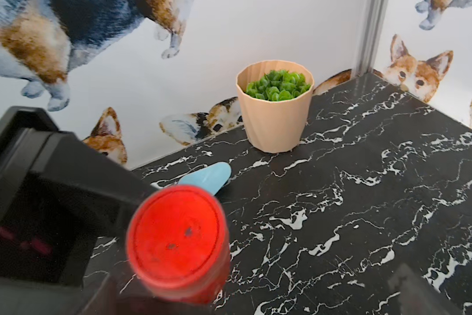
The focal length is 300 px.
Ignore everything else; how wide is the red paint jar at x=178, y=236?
3.2 centimetres.
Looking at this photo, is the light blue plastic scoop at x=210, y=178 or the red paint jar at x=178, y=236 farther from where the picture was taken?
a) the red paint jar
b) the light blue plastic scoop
b
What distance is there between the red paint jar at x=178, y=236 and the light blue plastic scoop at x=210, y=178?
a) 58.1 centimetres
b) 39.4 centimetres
b
